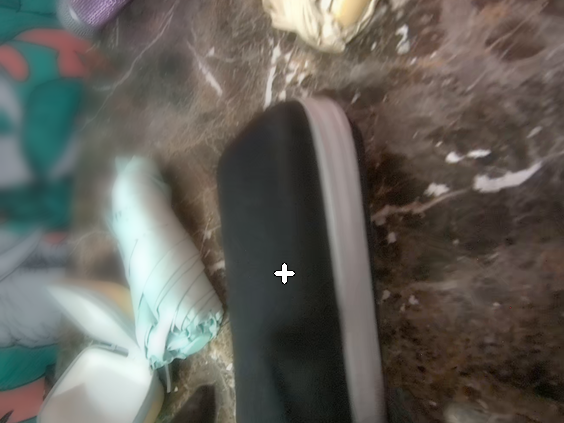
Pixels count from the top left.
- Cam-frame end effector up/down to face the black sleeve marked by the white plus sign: Up
